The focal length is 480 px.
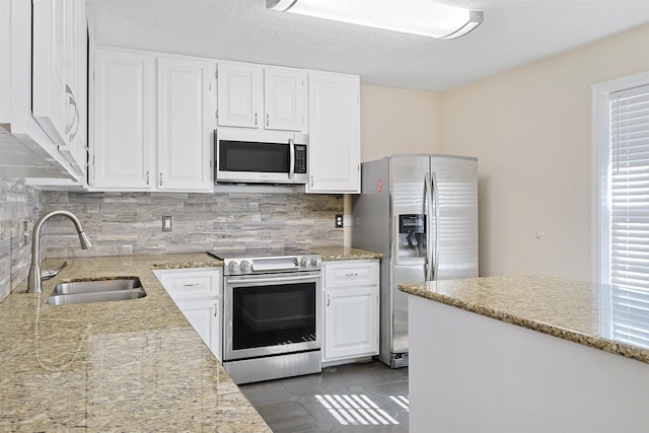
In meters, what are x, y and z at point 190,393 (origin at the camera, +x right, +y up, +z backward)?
(-0.25, -0.33, -0.90)

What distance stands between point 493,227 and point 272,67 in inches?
89.8

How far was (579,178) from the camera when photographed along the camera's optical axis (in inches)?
134

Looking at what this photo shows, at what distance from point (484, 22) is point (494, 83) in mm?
1319

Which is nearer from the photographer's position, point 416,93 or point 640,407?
point 640,407

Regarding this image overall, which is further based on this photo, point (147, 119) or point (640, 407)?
point (147, 119)

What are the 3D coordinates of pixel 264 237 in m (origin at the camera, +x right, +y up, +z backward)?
(-0.51, -0.18, -4.14)

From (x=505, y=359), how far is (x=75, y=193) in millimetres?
3210

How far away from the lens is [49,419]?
0.79m

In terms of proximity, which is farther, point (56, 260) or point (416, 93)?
point (416, 93)

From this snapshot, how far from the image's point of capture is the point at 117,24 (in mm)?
2969

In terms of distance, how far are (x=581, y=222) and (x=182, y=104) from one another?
117 inches

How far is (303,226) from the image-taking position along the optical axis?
4.29 metres

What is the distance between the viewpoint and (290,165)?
380cm

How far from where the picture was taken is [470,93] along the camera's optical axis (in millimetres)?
4441

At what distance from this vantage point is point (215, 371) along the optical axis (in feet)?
3.37

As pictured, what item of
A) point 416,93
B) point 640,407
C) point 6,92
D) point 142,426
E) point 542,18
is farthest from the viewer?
point 416,93

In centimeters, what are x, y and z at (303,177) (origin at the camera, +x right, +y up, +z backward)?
(-17, 31, -389)

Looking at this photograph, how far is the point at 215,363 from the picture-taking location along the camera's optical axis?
1.09m

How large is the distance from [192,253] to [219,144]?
0.92 m

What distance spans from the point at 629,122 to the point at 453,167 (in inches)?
49.0

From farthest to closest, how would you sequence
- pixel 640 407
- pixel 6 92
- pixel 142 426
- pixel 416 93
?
1. pixel 416 93
2. pixel 640 407
3. pixel 142 426
4. pixel 6 92

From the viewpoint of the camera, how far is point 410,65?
3850 millimetres
